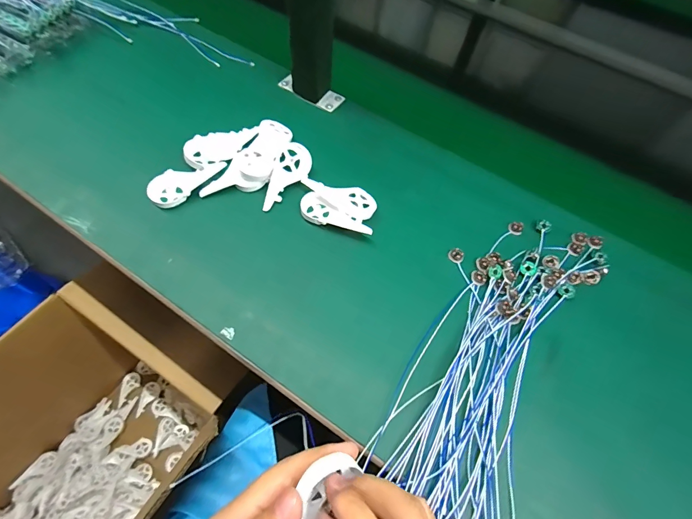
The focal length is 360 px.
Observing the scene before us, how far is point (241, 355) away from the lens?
1.187ft

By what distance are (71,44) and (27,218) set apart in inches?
35.46

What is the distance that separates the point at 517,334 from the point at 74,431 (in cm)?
109.9

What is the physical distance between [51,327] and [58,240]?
70.1cm

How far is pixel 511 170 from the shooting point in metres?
1.20

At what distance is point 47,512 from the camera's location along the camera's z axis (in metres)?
0.83

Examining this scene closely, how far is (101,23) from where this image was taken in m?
0.58

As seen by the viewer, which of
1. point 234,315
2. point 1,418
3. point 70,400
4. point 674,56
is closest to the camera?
point 234,315

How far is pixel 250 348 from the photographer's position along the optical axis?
14.45 inches

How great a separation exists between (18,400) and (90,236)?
2.001 ft

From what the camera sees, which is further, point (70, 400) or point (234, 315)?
point (70, 400)

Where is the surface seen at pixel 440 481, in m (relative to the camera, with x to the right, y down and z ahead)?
(0.082, 0.194, 0.316)

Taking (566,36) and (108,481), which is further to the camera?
(566,36)

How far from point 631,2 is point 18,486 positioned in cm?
199.4

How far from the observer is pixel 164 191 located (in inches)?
17.61

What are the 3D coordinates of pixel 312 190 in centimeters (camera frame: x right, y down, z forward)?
(-4.3, -8.7, 45.4)

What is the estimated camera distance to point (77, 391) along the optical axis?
0.90 metres

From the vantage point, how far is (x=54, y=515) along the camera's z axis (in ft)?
2.73

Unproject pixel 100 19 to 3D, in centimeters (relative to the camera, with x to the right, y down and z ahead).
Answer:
(-39.8, -38.9, 58.5)

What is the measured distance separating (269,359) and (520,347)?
26.3 cm

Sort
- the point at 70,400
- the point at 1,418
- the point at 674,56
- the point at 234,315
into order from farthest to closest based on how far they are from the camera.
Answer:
the point at 674,56 → the point at 70,400 → the point at 1,418 → the point at 234,315

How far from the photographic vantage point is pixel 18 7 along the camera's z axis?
0.58 m

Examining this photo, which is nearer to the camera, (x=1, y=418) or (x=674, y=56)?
(x=1, y=418)
